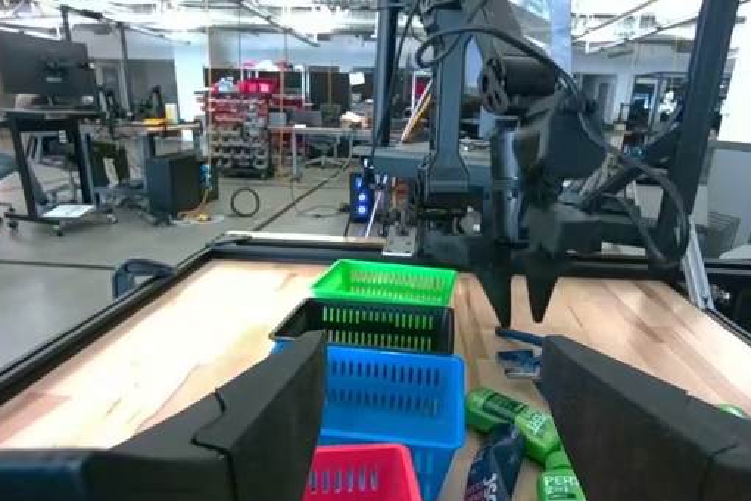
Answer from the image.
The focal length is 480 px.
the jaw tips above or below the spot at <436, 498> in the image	above
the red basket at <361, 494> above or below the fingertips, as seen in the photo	below
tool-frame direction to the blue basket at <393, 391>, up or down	down
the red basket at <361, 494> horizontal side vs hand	left
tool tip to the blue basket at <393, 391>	36.2 centimeters
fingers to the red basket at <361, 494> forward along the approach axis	14.2 centimeters
